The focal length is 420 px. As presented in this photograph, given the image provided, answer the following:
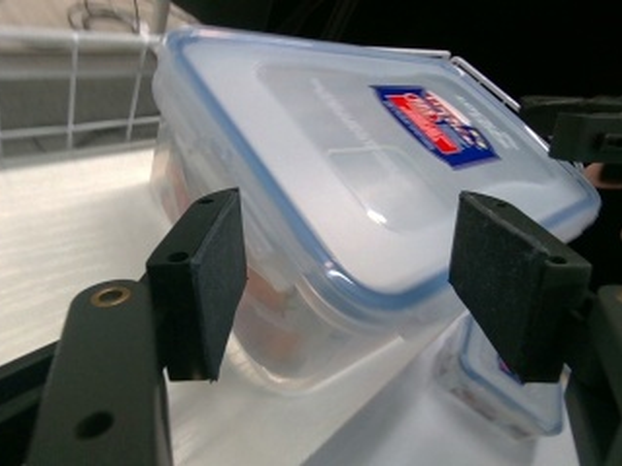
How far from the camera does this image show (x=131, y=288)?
7.3 cm

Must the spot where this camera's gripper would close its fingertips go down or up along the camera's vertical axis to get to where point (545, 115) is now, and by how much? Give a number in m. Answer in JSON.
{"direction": "up", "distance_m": 0.077}

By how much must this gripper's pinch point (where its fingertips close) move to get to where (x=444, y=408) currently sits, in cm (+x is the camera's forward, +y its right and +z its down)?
(31.3, 12.3, 17.3)

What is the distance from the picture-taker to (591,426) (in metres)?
0.065

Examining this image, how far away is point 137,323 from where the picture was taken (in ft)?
0.214

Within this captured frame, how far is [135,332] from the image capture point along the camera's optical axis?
2.49 inches

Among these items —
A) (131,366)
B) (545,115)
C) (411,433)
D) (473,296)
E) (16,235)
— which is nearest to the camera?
(131,366)

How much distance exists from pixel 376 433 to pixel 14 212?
0.336m

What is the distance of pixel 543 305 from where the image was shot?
76 mm

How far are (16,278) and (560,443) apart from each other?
543 mm

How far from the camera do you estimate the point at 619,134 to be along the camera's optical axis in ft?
0.640

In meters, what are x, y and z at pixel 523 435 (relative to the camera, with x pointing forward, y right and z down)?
(0.447, 0.230, 0.219)

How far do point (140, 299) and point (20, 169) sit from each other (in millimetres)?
125

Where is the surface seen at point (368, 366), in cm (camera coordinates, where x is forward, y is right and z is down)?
(16.9, 2.3, 5.4)

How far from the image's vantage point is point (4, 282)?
135mm

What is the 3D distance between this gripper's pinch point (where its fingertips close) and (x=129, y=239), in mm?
97

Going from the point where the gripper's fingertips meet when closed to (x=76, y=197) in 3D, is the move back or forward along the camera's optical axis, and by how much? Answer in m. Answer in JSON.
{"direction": "forward", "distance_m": 0.050}

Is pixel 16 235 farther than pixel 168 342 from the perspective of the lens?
Yes

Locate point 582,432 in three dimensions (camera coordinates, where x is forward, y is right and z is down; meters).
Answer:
(0.067, 0.044, 0.033)

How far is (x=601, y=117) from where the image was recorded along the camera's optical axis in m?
0.195

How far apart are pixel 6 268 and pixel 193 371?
0.097 metres

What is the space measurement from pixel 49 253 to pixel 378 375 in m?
0.129

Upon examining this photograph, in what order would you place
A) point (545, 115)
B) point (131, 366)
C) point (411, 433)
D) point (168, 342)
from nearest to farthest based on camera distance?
point (131, 366), point (168, 342), point (545, 115), point (411, 433)

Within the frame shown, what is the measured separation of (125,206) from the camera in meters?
0.170

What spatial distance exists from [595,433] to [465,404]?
42.1 centimetres

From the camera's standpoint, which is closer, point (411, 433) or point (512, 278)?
point (512, 278)

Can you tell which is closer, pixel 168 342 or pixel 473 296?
pixel 168 342
